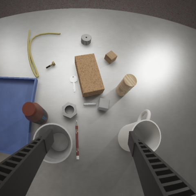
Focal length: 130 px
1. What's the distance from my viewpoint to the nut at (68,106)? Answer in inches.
approx. 14.0 in
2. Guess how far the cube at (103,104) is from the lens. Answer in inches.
approx. 14.1 in
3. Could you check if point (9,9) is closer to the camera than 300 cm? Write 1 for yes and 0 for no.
1
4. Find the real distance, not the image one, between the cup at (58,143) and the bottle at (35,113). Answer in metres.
approx. 0.116 m
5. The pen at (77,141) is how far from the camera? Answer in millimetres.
approx. 339 mm
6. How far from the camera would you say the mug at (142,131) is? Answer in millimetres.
approx. 374 mm
